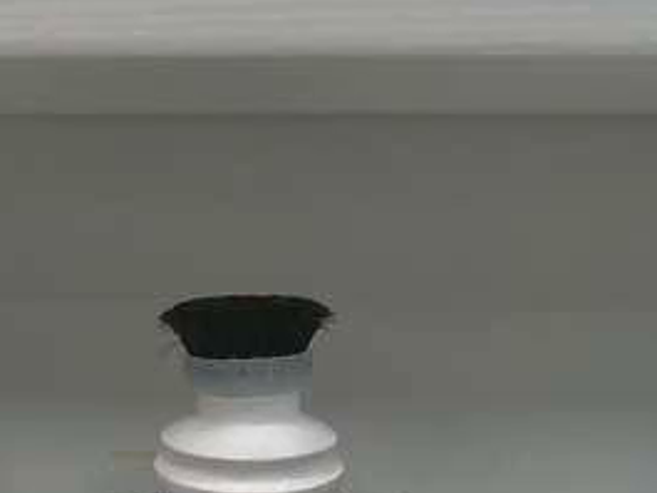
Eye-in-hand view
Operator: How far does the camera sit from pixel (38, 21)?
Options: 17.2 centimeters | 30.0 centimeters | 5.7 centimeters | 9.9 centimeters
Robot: 17.2 centimeters
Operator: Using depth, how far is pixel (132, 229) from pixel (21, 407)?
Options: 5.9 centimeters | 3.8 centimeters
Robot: 5.9 centimeters
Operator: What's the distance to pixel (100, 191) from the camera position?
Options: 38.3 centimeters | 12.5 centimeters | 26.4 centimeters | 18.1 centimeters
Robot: 26.4 centimeters
